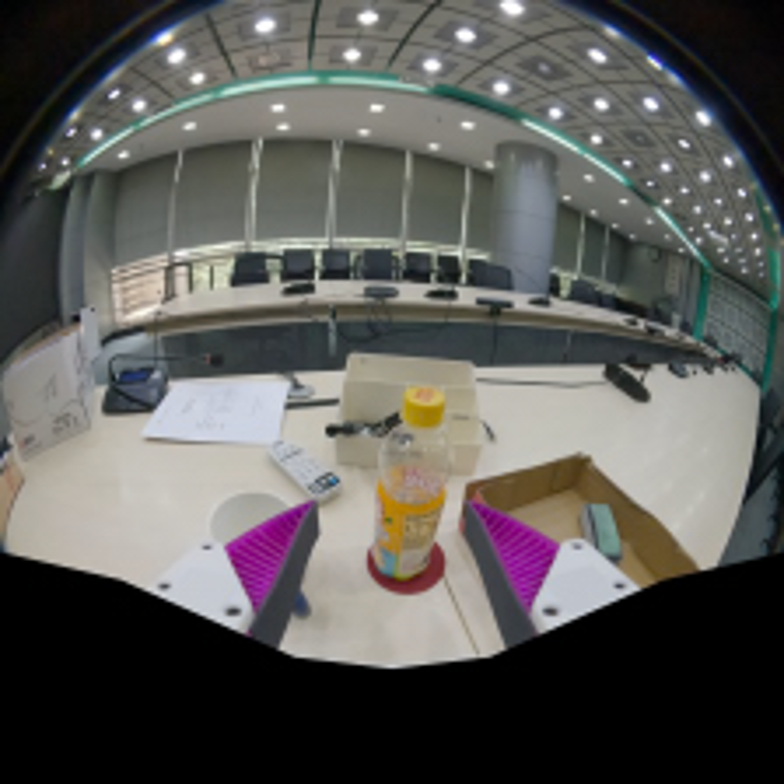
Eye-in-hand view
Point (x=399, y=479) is 152 mm above the table.
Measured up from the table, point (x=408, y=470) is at 161 mm.
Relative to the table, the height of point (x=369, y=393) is 81 mm.
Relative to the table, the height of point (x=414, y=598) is 0 mm.
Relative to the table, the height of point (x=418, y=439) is 182 mm.
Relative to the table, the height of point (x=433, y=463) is 166 mm.
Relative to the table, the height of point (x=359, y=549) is 0 mm.
